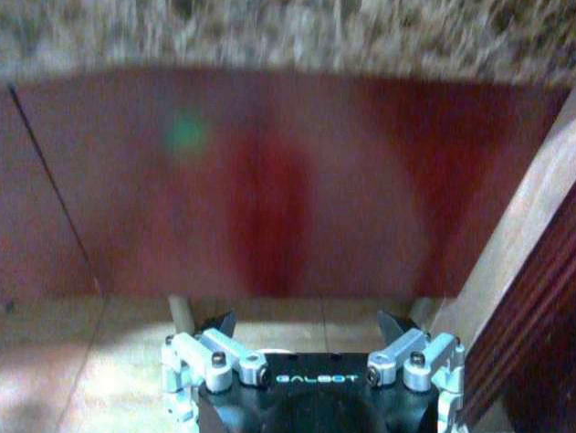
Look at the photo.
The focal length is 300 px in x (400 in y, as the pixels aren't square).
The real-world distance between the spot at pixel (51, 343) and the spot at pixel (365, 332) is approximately 32.4 in.
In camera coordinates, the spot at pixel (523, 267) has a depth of 18.6 in.
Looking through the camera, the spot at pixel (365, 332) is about 32.0 in away.
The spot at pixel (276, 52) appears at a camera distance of 13.3 in.
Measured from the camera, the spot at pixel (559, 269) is 16.7 in away.
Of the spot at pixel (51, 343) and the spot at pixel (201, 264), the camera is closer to the spot at pixel (201, 264).
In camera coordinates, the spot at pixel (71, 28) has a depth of 11.9 in.
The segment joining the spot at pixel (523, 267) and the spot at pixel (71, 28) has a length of 25.8 in.
